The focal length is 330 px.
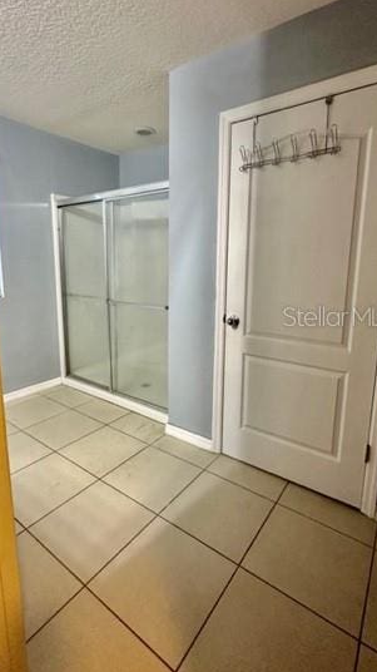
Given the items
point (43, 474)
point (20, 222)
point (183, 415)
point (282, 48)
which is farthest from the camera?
point (20, 222)

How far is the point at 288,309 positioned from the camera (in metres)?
1.73

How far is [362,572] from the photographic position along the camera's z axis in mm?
1411

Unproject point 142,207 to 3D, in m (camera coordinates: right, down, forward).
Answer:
(-0.38, -1.06, 2.59)

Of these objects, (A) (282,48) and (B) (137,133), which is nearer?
(A) (282,48)

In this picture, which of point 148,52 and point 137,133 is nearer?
point 148,52

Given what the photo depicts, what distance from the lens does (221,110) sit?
1719 mm

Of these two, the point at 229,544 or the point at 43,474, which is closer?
the point at 229,544

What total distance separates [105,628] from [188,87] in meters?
2.55

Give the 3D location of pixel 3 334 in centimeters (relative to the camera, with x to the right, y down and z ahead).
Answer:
(-163, -2, 278)

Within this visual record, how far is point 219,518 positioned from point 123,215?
2.32 m

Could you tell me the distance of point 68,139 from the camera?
2.96 meters

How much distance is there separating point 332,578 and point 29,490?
1.51 m

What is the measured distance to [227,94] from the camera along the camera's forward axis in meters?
1.69

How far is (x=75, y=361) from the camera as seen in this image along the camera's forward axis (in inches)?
131

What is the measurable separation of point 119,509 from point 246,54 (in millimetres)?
2415

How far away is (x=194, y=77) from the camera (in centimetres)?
178

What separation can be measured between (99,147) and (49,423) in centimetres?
272

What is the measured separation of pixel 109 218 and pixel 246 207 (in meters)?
1.46

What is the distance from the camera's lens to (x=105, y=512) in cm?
167

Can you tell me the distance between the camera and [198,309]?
2052mm

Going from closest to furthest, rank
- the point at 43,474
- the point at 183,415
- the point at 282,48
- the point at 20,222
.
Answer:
the point at 282,48, the point at 43,474, the point at 183,415, the point at 20,222

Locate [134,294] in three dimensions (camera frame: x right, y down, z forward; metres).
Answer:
(-0.47, -0.37, 2.78)
